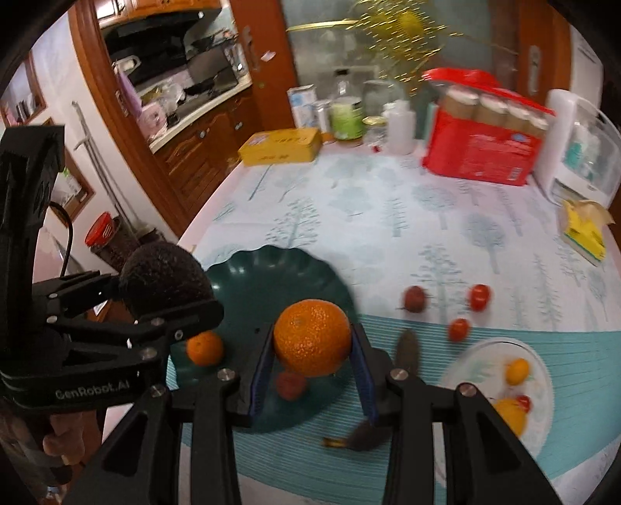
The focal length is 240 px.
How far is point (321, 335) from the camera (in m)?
0.096
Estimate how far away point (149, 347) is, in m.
0.081
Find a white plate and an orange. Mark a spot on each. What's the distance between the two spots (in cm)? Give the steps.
White plate: at (481, 365), depth ≈ 20.7 cm
Orange: at (311, 330), depth ≈ 9.8 cm
Offset in the image plane ≈ 21.7 cm
Depth offset = 20.7 - 9.8 = 10.9 cm
Total distance = sqrt(offset in the image plane^2 + depth offset^2) = sqrt(21.7^2 + 10.9^2) = 24.3 cm
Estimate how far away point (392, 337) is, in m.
0.251
